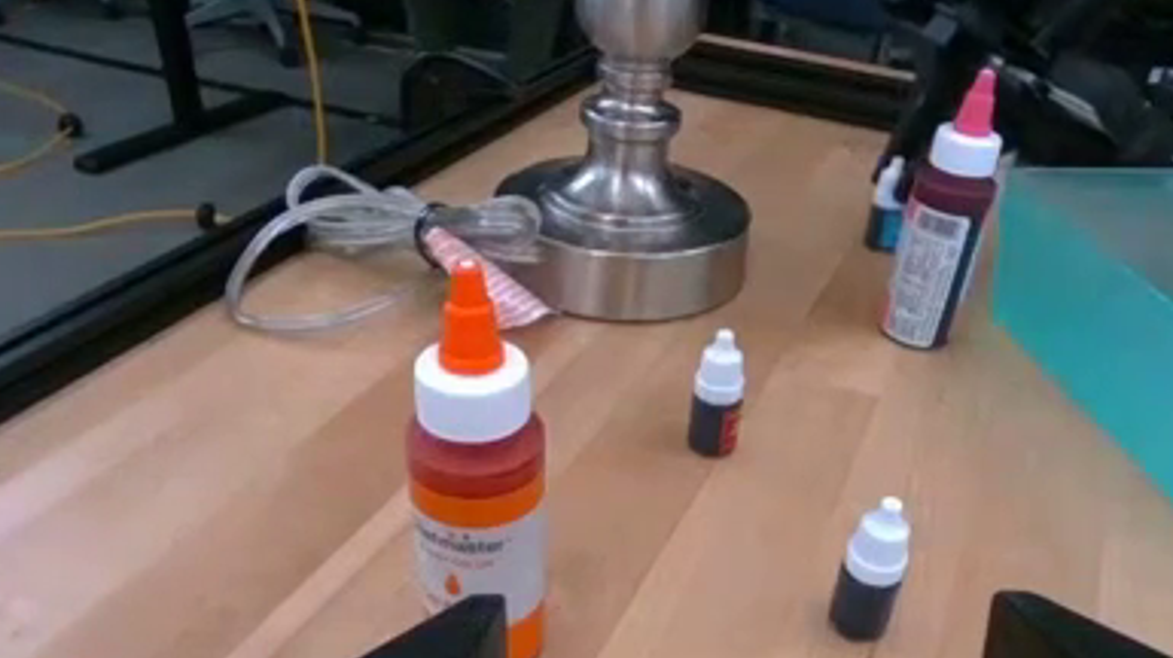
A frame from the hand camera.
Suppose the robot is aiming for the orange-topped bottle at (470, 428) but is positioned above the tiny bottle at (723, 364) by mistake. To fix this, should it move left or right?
left

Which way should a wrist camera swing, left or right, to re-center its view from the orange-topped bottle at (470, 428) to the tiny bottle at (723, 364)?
right

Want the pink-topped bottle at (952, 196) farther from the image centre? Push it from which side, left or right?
left

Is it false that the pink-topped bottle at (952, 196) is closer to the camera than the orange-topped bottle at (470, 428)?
yes

